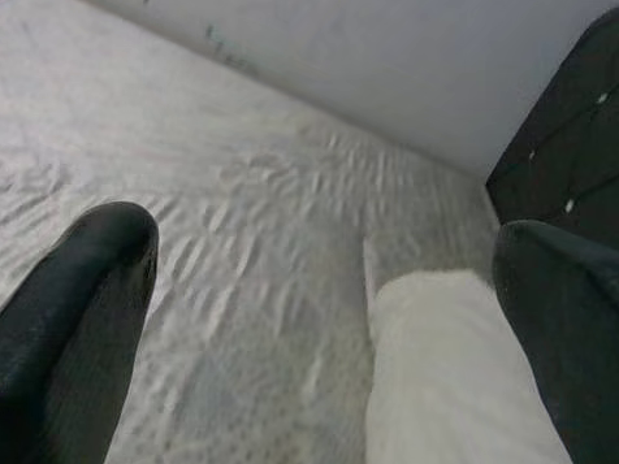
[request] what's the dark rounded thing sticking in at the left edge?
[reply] It looks like one of the gripper's fingers.
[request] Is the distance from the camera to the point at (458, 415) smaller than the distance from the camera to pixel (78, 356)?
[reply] Nope.
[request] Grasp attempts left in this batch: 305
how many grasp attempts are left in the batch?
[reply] There are 305 grasp attempts left.
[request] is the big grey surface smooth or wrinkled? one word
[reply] Wrinkled
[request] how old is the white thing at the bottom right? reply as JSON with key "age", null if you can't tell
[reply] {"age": null}
